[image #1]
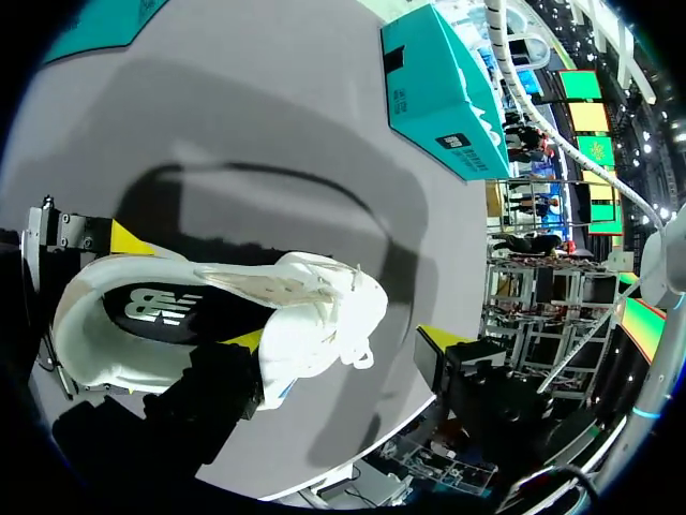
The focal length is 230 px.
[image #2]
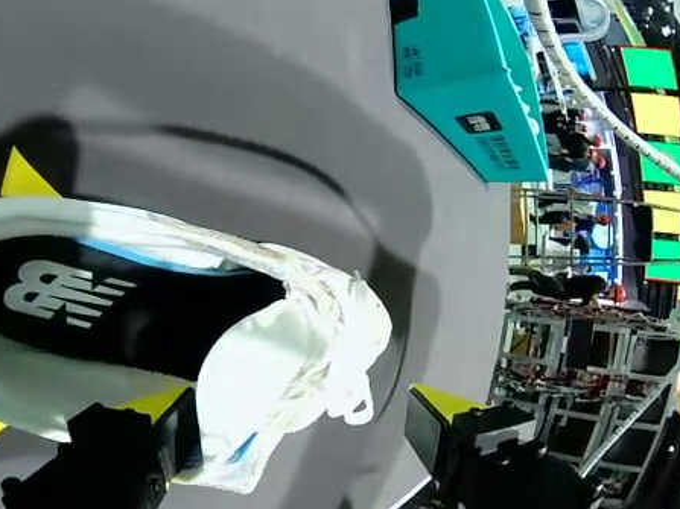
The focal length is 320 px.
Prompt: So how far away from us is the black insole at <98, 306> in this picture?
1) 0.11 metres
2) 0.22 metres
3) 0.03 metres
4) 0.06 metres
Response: 1)

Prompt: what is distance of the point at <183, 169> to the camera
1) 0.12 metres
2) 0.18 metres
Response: 2)

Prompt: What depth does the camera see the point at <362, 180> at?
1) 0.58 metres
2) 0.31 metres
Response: 2)

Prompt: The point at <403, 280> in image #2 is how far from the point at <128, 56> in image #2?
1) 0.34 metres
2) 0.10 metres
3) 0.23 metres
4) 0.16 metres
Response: 1)

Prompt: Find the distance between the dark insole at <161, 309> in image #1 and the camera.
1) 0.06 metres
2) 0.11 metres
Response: 2)

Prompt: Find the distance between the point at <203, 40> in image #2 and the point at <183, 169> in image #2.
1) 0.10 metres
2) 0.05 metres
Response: 1)

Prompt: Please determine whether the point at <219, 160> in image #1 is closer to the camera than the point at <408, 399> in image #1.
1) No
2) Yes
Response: 2)

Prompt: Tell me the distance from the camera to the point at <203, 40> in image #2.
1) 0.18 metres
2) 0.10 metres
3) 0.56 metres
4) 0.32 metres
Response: 1)

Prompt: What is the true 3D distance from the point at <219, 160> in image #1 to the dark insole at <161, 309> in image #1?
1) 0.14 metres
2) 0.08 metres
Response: 1)

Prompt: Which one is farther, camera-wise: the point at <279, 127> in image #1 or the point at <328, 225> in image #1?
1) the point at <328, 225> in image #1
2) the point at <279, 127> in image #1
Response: 1)

